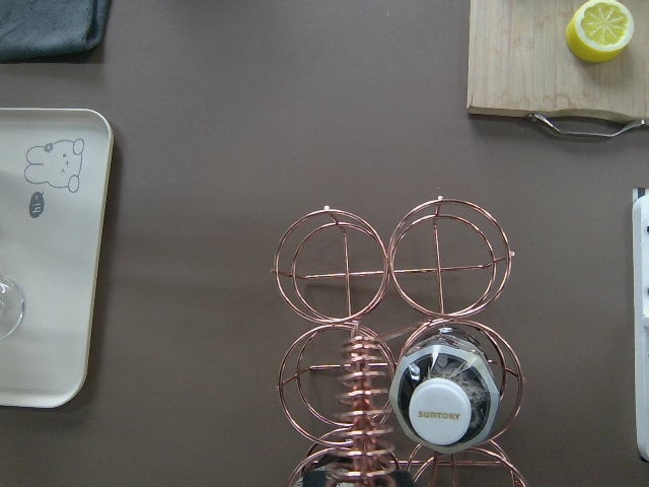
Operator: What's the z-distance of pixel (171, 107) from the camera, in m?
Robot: 0.510 m.
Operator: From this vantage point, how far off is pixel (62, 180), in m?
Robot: 0.500 m.
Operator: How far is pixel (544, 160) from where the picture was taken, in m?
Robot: 0.483 m.
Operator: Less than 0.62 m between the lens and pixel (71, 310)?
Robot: Yes.
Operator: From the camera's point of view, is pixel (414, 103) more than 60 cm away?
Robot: No.
